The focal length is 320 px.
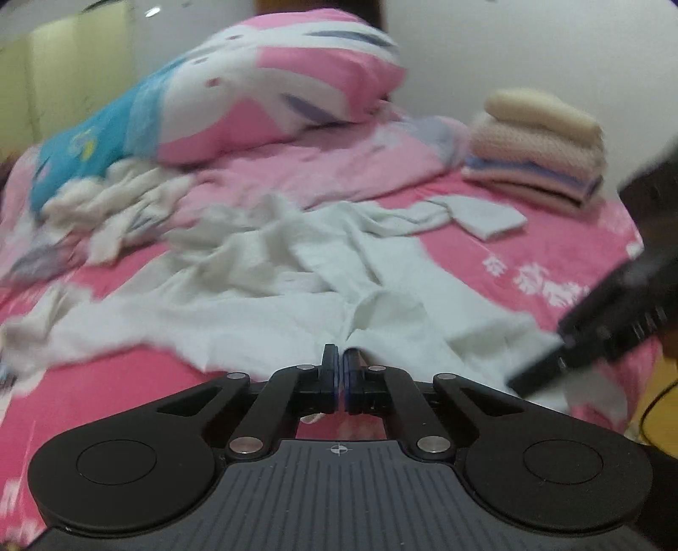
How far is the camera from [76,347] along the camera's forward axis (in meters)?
0.258

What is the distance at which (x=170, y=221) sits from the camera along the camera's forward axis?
49.4 centimetres

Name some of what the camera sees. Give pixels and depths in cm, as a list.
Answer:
- white garment [271,293]: 34.3 cm
- pink bed [572,237]: 41.3 cm

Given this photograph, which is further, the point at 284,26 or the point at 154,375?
the point at 284,26

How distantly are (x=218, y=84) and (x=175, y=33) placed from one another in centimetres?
196.6

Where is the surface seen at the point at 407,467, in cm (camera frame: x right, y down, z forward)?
(1.4, 3.9, 5.5)

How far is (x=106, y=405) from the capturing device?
8.42 inches

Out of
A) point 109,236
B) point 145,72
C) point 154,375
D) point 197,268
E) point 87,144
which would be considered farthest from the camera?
point 145,72

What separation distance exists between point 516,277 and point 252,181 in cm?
47.6

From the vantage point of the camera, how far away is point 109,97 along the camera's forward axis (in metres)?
1.308

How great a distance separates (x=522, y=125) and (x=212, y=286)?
1.993 feet

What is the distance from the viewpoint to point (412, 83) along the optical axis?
1.699 metres

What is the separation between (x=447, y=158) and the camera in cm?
71.2

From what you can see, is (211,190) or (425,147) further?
(425,147)

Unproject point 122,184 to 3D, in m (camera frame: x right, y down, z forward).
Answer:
(-0.415, -0.177, 0.481)

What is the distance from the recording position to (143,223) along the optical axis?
49.0 cm

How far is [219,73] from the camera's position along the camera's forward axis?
0.529 m

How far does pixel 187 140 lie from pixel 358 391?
68.9 centimetres
